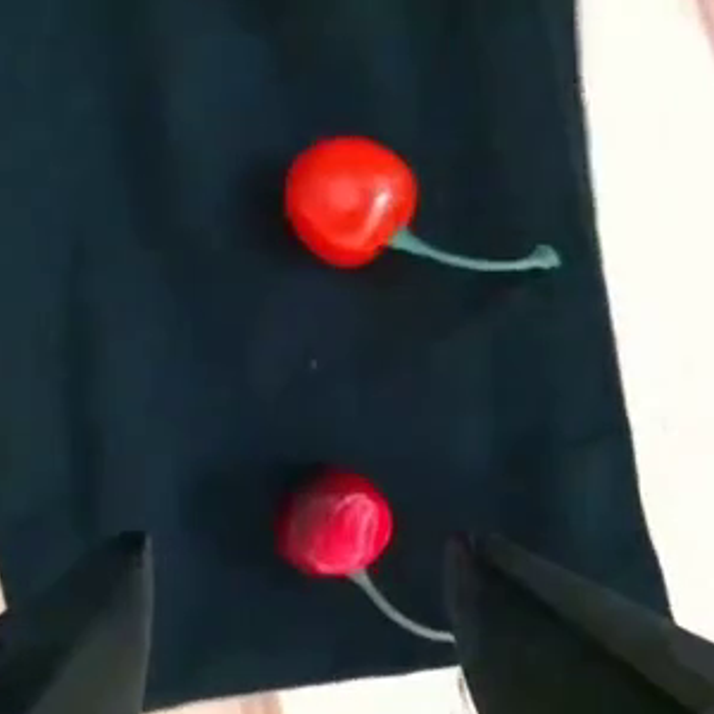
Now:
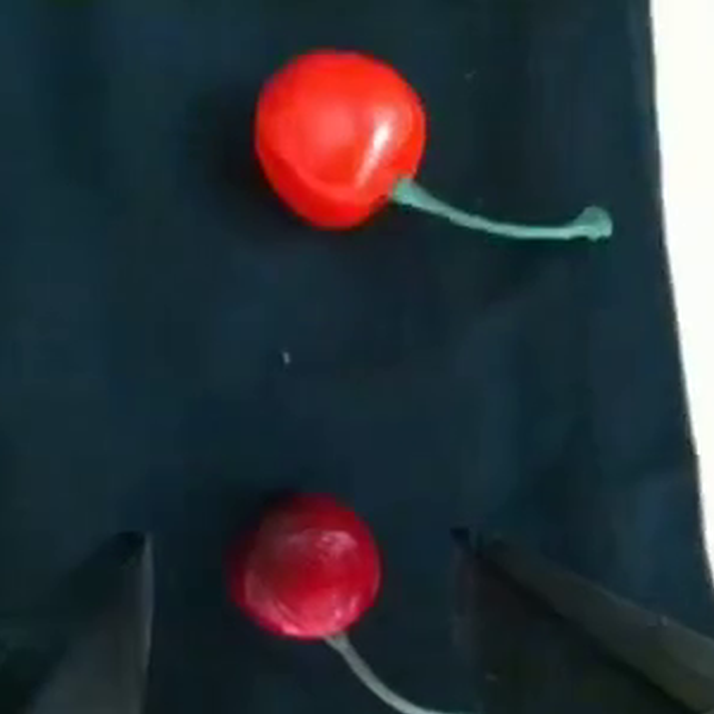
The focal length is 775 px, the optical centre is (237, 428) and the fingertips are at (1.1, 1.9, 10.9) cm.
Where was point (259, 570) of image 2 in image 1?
[298, 523]
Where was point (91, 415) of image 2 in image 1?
[165, 409]
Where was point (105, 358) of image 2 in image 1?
[175, 366]
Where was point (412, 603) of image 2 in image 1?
[416, 549]
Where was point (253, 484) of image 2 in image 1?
[291, 460]
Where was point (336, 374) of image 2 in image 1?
[351, 376]
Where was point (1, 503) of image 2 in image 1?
[97, 478]
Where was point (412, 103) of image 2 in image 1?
[405, 176]
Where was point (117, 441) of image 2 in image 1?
[186, 429]
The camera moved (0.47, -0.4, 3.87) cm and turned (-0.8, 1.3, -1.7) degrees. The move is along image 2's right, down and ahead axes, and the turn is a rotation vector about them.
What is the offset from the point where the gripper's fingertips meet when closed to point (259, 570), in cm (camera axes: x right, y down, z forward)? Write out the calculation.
Match in image 1: (298, 523)
Lens distortion: small
Corrected for the turn = (298, 523) rotated by (0.8, -1.3, 1.7) degrees = (278, 513)
Disparity in y = 513 − 570 = -57 px
Pixels from centre = 513 − 428 = 85 px
Depth = (focal length × move down − pixels from centre × move ahead) ÷ disparity = (775 × (-0.4) − 85 × 3.87) ÷ (-57) = (-310 − 328.95) ÷ (-57) = -638.95 ÷ (-57) = 11.2 cm
Right of the camera = (x − centre x) × depth ÷ focal length = (259 − 237) × 11.2 ÷ 775 = 0.3 cm
Down from the camera = (y − centre y) × depth ÷ focal length = (570 − 428) × 11.2 ÷ 775 = 2.1 cm
From the fingertips = (right, down, depth) − fingertips = (0.3, 2.1, 11.2) − (1.1, 1.9, 10.9) = (-0.8, 0.2, 0.3) cm
Would closing now pinch that exact spot? yes
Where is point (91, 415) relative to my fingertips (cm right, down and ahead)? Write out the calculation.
Match in image 1: (165, 409)
Lens distortion: small
Corrected for the turn = (165, 409) rotated by (0.8, -1.3, 1.7) degrees = (148, 396)
Disparity in x = 148 − 91 = 57 px
Pixels from centre = 148 − 237 = -89 px
Depth = (focal length × move right − pixels from centre × move ahead) ÷ disparity = (775 × 0.47 − (-89) × 3.87) ÷ 57 = (364.25 − (-344.43)) ÷ 57 = 708.68 ÷ 57 = 12.4 cm
Right of the camera = (x − centre x) × depth ÷ focal length = (91 − 237) × 12.4 ÷ 775 = -2.3 cm
Down from the camera = (y − centre y) × depth ÷ focal length = (415 − 428) × 12.4 ÷ 775 = -0.2 cm
From the fingertips = (right, down, depth) − fingertips = (-2.3, -0.2, 12.4) − (1.1, 1.9, 10.9) = (-3.4, -2.1, 1.5) cm
Would closing now pinch that exact spot? no
